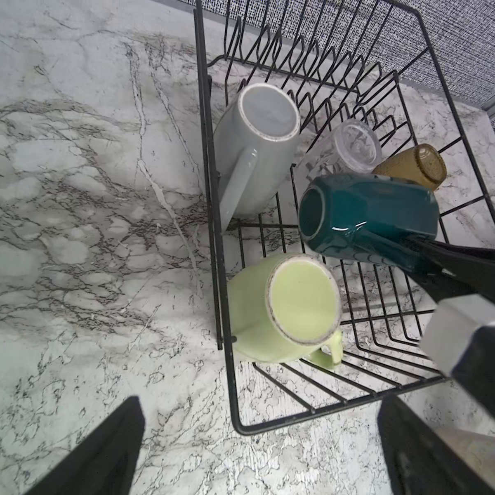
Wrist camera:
(1) Moving from the pale yellow-green mug located at (284, 294) to the dark teal mug located at (361, 213), does the horizontal pixel coordinate increase?
Solution: yes
(2) Suppose this photo were printed on window glass so it reads correctly from indoors. Seen from outdoors, is the pale yellow-green mug located at (284, 294) to the left or right of the dark teal mug located at (361, 213)?
Solution: right
(3) Cutting away the image from the bottom up, is the dark teal mug located at (361, 213) gone before the pale yellow-green mug located at (284, 294)?
Solution: no
